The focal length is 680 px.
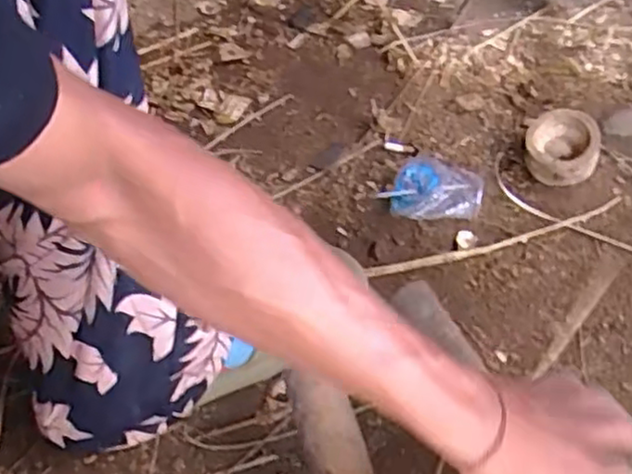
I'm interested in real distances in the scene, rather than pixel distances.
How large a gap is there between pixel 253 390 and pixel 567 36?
60.6 cm

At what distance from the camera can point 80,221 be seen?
335 millimetres

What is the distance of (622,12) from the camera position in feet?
2.916

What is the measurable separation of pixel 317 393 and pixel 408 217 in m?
0.238

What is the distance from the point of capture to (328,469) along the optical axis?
47.4 cm

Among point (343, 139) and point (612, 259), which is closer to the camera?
point (612, 259)

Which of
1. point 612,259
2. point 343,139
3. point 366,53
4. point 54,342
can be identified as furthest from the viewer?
point 366,53

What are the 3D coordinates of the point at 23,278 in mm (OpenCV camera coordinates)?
(-189, 27, 464)

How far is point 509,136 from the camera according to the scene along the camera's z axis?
759mm

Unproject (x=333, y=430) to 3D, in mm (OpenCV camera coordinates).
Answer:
(13, 141, 498)

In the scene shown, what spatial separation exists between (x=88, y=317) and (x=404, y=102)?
46.8 centimetres

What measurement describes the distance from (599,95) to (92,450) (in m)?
0.645

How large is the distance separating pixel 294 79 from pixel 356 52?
0.092 metres

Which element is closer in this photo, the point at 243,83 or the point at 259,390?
the point at 259,390

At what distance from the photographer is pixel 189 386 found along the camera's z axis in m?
0.551

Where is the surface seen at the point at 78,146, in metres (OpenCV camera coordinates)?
(-0.102, -0.039, 0.307)

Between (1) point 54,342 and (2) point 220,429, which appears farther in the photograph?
(2) point 220,429

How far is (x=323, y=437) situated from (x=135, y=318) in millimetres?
162

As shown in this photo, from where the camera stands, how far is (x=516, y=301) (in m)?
0.639

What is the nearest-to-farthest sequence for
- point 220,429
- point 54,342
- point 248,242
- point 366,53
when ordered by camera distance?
point 248,242
point 54,342
point 220,429
point 366,53

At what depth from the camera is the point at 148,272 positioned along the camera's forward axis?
13.96 inches

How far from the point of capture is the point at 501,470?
0.363m

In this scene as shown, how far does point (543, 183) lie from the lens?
70.9cm
